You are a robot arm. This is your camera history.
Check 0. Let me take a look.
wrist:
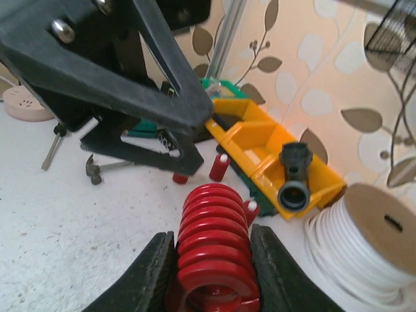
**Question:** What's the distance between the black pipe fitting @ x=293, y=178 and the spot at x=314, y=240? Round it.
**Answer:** 5 in

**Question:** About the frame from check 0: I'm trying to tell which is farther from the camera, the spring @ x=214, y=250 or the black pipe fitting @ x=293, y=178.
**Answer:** the black pipe fitting

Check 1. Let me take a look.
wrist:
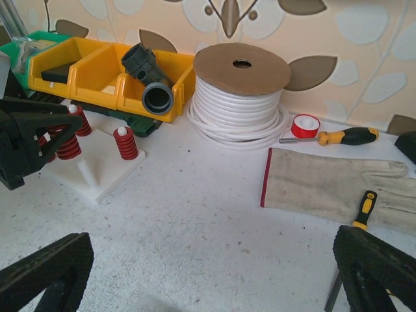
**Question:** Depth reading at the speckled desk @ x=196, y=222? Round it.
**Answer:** 14 in

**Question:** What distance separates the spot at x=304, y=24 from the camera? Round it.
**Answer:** 18 in

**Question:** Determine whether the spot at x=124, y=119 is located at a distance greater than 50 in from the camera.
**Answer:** no

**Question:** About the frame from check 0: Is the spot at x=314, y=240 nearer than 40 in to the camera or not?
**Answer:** yes

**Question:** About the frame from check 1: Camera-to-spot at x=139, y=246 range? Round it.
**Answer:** 13 in

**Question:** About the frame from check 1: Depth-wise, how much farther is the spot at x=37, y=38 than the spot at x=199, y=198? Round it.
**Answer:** 10 in

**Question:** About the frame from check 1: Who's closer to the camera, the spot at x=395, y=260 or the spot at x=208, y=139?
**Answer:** the spot at x=395, y=260

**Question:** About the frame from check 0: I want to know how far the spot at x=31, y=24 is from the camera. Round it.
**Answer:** 3 in

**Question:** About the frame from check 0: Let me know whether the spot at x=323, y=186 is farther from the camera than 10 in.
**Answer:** yes

